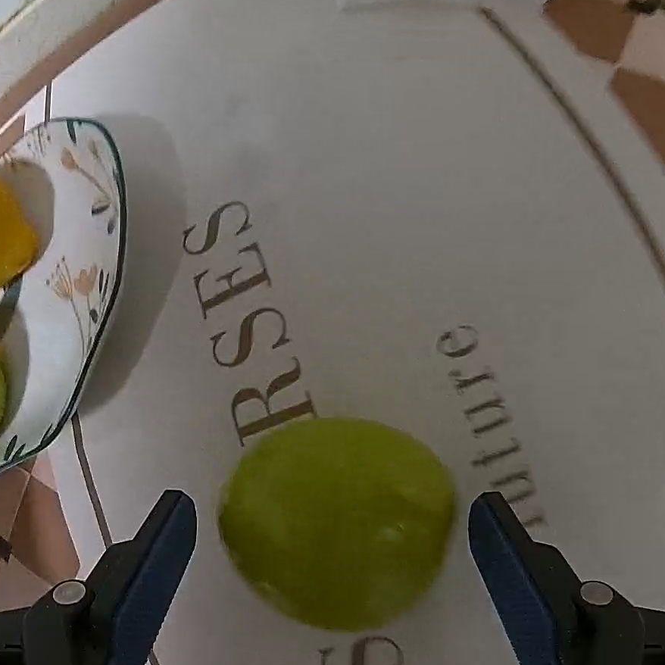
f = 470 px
[request] What would you say the width of the green fruit at (x=335, y=512) is? [cm]
[reply] approx. 5.4 cm
